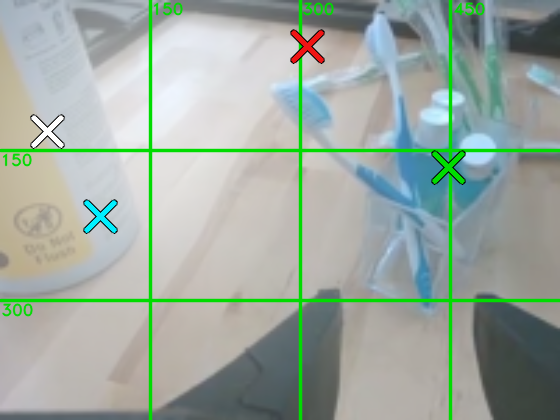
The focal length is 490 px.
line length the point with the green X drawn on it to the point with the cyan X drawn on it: 8.7 inches
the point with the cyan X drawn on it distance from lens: 13.0 inches
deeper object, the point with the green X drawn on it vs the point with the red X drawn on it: the point with the red X drawn on it
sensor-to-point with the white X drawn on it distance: 11.1 inches
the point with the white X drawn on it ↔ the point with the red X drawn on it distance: 16.6 inches
